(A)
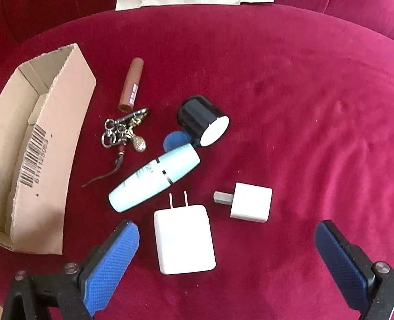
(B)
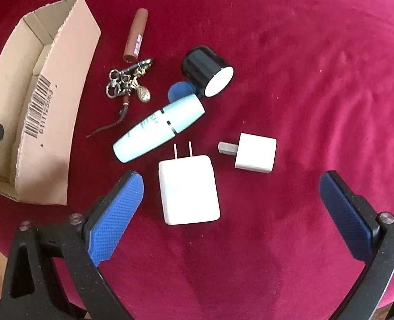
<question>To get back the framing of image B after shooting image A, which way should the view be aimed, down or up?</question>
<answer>down</answer>
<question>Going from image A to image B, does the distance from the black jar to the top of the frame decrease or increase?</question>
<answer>decrease</answer>
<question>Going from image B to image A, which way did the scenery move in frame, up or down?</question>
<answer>down</answer>
